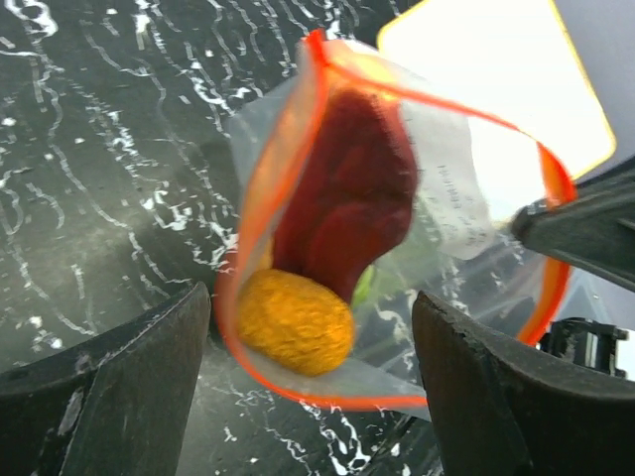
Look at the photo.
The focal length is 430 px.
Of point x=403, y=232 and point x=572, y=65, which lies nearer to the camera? Point x=403, y=232
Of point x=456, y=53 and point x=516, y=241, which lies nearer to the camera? Point x=516, y=241
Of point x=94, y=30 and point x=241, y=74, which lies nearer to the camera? Point x=94, y=30
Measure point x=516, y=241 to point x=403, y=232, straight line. About 4.8 centimetres
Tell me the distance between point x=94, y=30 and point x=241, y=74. About 13.7 centimetres
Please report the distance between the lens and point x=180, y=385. About 11.8 centimetres
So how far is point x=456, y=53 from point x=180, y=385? About 52.8 centimetres
